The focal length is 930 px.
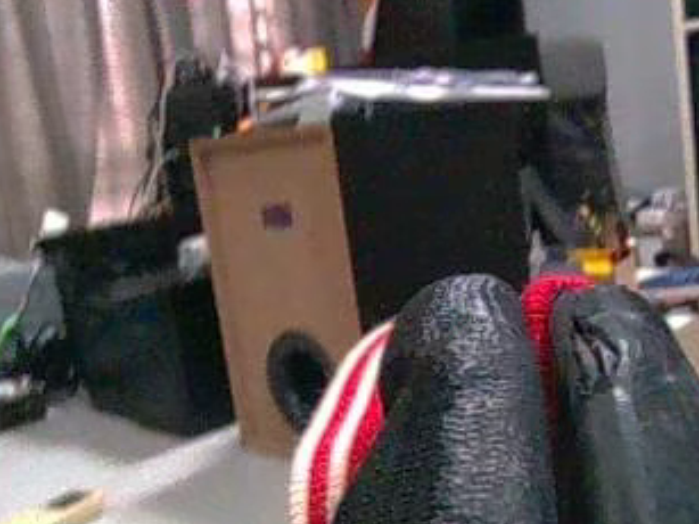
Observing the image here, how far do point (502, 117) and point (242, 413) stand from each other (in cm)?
41.4

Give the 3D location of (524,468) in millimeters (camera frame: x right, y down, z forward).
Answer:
(12, 14, 64)

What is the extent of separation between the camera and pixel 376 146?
83.9 centimetres

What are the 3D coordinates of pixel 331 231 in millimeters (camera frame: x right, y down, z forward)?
(-15, -27, 844)

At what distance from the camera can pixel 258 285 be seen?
36.98 inches

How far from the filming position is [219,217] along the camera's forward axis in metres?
0.958

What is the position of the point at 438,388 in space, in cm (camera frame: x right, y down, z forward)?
(0.7, 1.0, 7.2)

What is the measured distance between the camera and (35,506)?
3.159 ft

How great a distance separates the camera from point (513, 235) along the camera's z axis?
0.975 m

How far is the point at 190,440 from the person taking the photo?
1.076m

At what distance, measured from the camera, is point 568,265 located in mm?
1166

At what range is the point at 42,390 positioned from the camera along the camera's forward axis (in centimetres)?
125.4

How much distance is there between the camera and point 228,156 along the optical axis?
926mm
